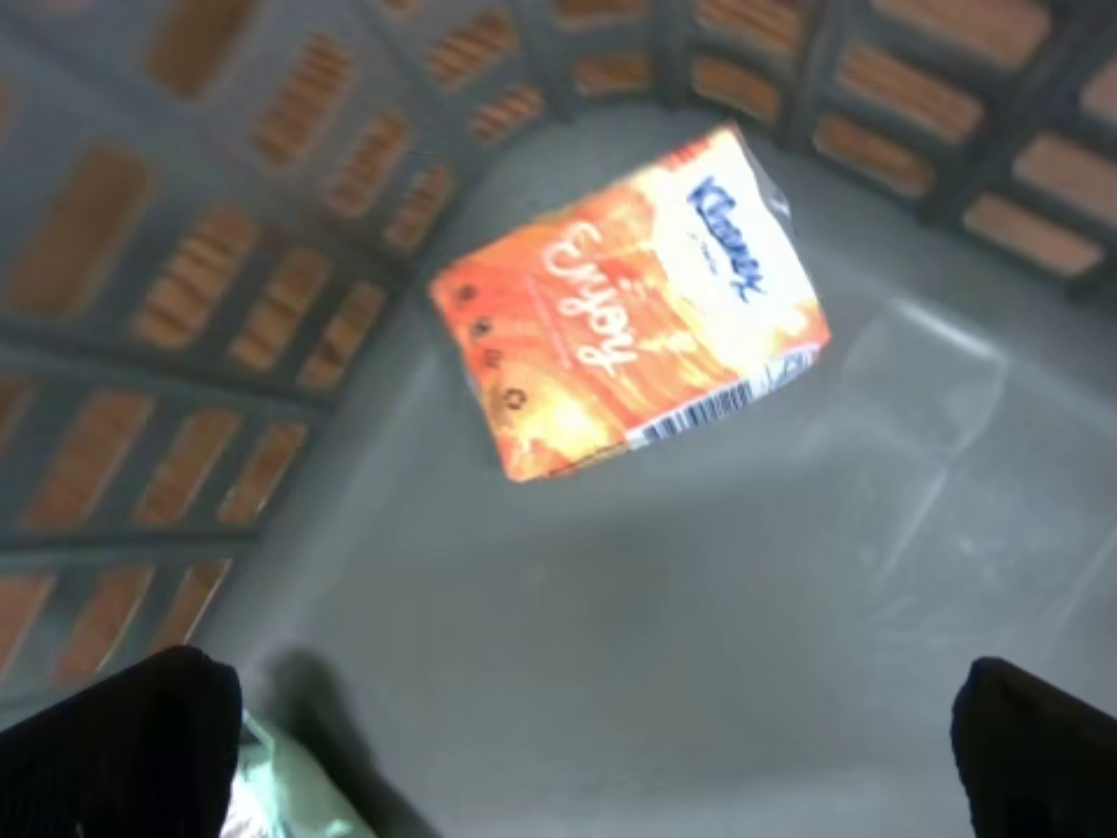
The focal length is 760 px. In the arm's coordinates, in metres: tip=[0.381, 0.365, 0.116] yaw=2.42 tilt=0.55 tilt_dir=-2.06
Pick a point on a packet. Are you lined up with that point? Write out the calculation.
Packet: at (631, 315)
Where the gripper would land: (644, 592)
Error right in the image: about -0.001 m
Error up in the image: about 0.062 m
Image right, in the arm's axes = (cos(yaw), sin(yaw)) = (cos(2.42), sin(2.42)) = (-0.751, 0.661)
Image up, in the arm's axes = (-sin(yaw), cos(yaw)) = (-0.661, -0.751)
Move = error right * image right + error up * image up = -0.001 * (-0.751, 0.661) + 0.062 * (-0.661, -0.751) = (-0.040, -0.047) m
Target = tip + move = (0.381, 0.365) + (-0.040, -0.047) = (0.341, 0.318) m
Distance to move = sqrt((-0.040)^2 + (-0.047)^2) = 0.062 m
Lined up (within 0.02 m)? 0.062 >= 0.02, so no
